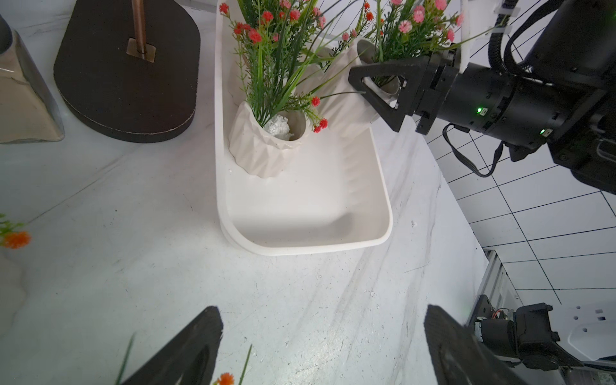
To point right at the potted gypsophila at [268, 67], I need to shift 5 cm to the left and 10 cm up.
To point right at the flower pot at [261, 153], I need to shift 7 cm to the left and 1 cm up.
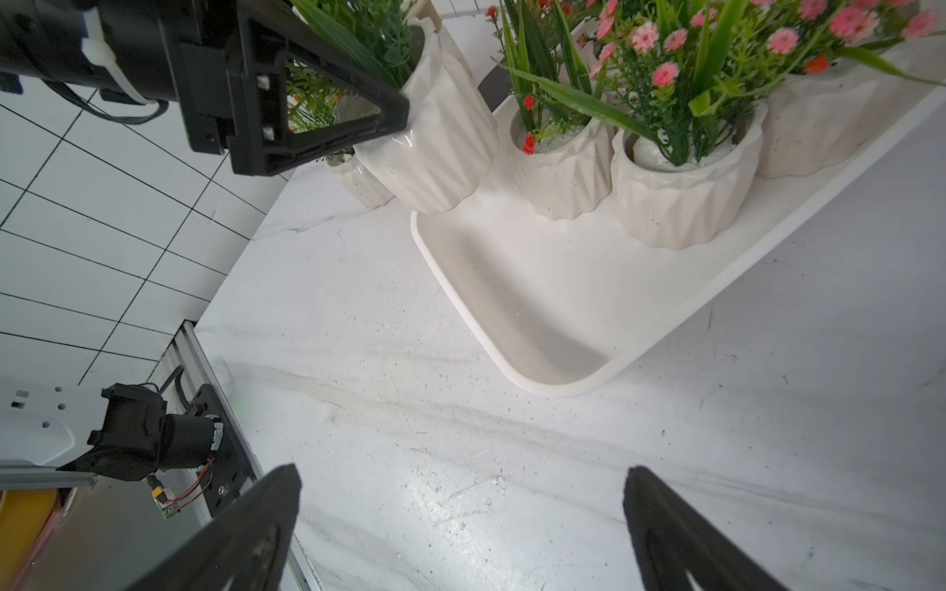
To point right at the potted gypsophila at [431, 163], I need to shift 2 cm to the left and 6 cm up.
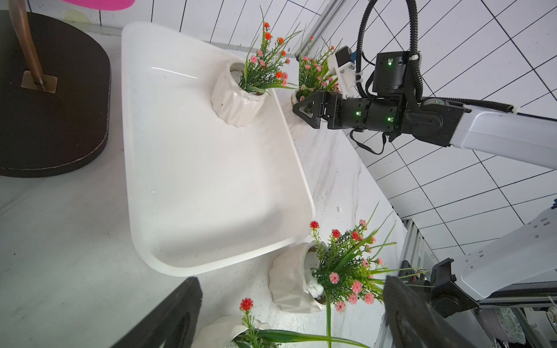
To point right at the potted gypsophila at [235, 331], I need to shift 5 cm to the left and 12 cm down.
